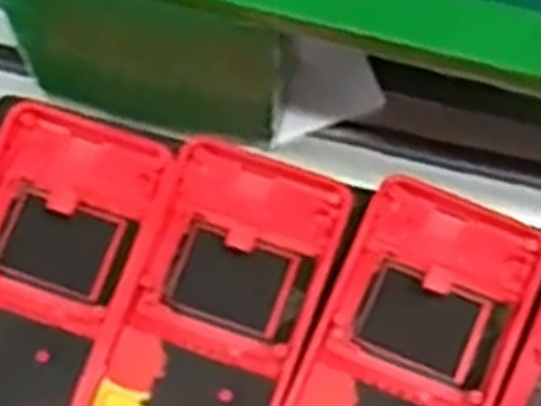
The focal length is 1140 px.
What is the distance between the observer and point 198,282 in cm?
39.4

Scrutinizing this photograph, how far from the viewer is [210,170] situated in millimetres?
401

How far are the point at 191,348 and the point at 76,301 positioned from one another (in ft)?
0.145

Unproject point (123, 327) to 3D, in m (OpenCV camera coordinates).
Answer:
(-0.049, 0.042, 0.378)

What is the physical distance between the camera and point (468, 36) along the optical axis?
1.097ft

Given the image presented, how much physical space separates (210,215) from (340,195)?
0.154 ft

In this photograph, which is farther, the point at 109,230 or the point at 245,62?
the point at 109,230

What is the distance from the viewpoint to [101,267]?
39.6cm

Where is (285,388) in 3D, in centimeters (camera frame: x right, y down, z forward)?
(0.5, 6.1, 37.1)

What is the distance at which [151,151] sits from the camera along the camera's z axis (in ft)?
1.319

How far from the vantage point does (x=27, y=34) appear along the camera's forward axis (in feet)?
1.272

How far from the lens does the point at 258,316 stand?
392mm

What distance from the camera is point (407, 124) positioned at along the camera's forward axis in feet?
1.414

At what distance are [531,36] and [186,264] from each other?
13.9 cm

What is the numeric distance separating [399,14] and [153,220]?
0.368 ft

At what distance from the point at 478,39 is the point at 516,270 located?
9.0cm

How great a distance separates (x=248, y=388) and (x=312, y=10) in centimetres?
12.4

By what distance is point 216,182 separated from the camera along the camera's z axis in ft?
1.316

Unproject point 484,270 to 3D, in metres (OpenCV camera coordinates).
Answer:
(0.075, 0.024, 0.399)
